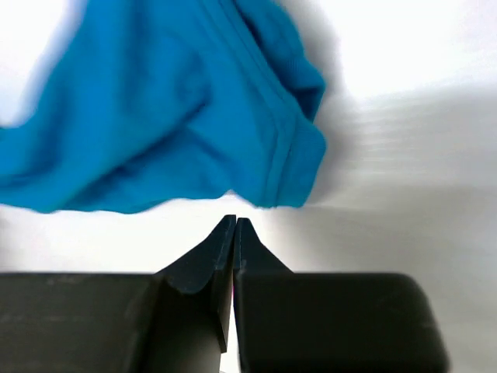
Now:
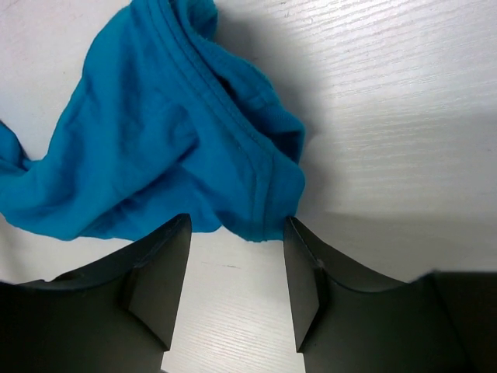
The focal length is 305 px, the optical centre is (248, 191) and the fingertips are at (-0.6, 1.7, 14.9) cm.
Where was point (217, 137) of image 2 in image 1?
[238, 90]
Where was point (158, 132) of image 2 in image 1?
[168, 85]
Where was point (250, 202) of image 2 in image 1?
[267, 165]
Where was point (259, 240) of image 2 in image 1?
[269, 206]
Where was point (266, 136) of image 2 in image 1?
[290, 91]
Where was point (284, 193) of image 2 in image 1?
[305, 157]
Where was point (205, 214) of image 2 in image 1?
[211, 179]
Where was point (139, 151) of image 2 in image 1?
[143, 108]
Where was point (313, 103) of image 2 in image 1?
[330, 60]
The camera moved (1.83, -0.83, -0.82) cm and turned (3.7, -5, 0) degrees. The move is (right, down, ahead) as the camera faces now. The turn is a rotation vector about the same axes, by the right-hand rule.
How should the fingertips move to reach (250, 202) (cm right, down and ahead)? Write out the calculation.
In image 1: (267, 165)
Lens distortion: small
Without the rotation = (267, 165) rotated by (-3.7, 5, 0) degrees = (294, 185)
Parallax in x = 294 - 250 = 44 px
Pixels from centre = 294 - 248 = 46 px
Depth = (focal length * move right - pixels from centre * move ahead) / parallax = (305 * 1.83 - 46 * (-0.82)) / 44 = (558.15 - (-37.72)) / 44 = 595.87 / 44 = 13.5 cm
Right of the camera = (x - centre x) * depth / focal length = (250 - 248) * 13.5 / 305 = 0.1 cm
Down from the camera = (y - centre y) * depth / focal length = (202 - 191) * 13.5 / 305 = 0.5 cm
Offset = (right, down, depth) - fingertips = (0.1, 0.5, 13.5) - (-0.6, 1.7, 14.9) = (0.7, -1.2, -1.4) cm
Would the fingertips close on that exact spot? no
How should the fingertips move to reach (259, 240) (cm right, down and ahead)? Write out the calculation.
In image 1: (269, 206)
Lens distortion: small
Without the rotation = (269, 206) rotated by (-3.7, 5, 0) degrees = (296, 226)
Parallax in x = 296 - 259 = 37 px
Pixels from centre = 296 - 248 = 48 px
Depth = (focal length * move right - pixels from centre * move ahead) / parallax = (305 * 1.83 - 48 * (-0.82)) / 37 = (558.15 - (-39.36)) / 37 = 597.51 / 37 = 16.1 cm
Right of the camera = (x - centre x) * depth / focal length = (259 - 248) * 16.1 / 305 = 0.6 cm
Down from the camera = (y - centre y) * depth / focal length = (240 - 191) * 16.1 / 305 = 2.6 cm
Offset = (right, down, depth) - fingertips = (0.6, 2.6, 16.1) - (-0.6, 1.7, 14.9) = (1.2, 0.9, 1.2) cm
Would the fingertips close on that exact spot? maybe
